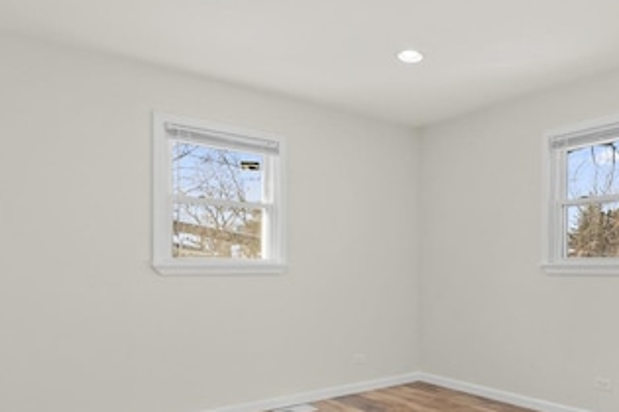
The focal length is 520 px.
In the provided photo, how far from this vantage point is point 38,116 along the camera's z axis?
366cm

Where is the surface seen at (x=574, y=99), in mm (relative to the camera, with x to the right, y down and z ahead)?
(2008, -815, 3644)

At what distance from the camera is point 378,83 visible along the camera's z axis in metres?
4.06

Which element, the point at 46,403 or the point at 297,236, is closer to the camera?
the point at 46,403

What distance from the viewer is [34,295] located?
3.53 meters

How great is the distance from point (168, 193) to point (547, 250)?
2.86 metres

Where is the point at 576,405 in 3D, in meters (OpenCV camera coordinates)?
(1.97, 1.48, 3.39)

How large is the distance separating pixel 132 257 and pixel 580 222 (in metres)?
3.25

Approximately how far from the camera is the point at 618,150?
3.39 meters

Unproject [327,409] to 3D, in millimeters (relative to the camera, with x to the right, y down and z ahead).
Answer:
(160, 1617, 4020)

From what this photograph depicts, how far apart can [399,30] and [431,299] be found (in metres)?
2.69

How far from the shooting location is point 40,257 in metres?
3.57

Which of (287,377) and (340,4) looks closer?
(340,4)

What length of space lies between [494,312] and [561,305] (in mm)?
685

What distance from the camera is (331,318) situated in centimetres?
454

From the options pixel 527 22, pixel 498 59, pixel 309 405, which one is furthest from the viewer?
pixel 309 405

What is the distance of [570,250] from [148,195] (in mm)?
3131

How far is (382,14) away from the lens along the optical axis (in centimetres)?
300

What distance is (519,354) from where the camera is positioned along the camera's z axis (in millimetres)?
3902

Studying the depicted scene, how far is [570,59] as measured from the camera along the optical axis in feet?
10.8

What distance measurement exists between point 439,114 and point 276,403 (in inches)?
114

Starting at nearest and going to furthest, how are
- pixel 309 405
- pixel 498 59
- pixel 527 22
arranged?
pixel 527 22 < pixel 498 59 < pixel 309 405
